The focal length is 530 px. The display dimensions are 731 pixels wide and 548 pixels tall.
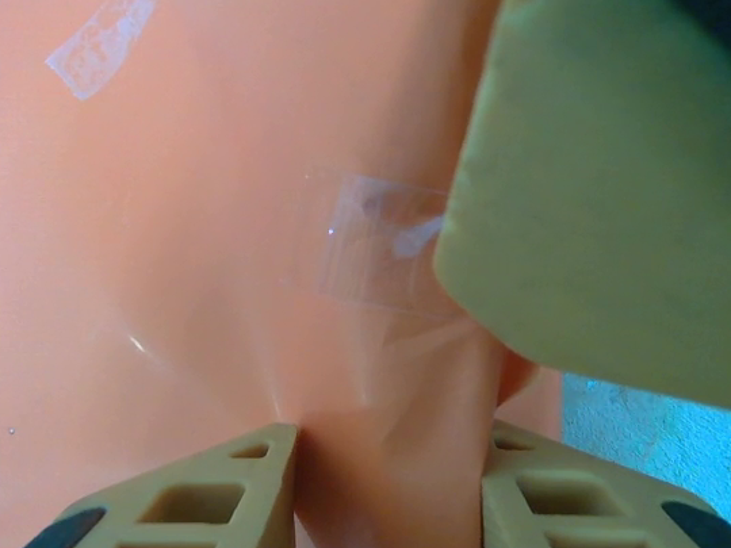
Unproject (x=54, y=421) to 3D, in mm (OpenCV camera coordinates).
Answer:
(-76, 36, 131)

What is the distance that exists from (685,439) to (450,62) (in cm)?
10.3

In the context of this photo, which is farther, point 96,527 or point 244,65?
point 244,65

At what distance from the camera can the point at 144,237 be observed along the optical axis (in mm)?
116

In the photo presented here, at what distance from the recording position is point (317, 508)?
3.33 inches

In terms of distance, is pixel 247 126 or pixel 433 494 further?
pixel 247 126

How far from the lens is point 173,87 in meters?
0.11

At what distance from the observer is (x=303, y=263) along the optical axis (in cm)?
9.2

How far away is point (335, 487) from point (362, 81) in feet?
0.21

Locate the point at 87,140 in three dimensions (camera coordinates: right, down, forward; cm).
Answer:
(-6.6, -3.2, 12.3)

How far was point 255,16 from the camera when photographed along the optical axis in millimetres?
99

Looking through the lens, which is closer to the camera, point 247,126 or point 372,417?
point 372,417

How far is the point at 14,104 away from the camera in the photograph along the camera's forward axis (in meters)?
0.13

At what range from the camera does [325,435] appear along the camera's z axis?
84 millimetres

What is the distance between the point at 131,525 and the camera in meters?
0.06

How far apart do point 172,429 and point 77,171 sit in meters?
0.07

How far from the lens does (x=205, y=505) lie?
0.07 metres

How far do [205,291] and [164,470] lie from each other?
0.132 ft

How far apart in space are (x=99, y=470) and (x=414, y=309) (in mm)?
93

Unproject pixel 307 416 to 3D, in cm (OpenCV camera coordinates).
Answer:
(-0.9, 2.3, 8.8)

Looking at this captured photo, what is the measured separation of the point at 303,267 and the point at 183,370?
40 millimetres
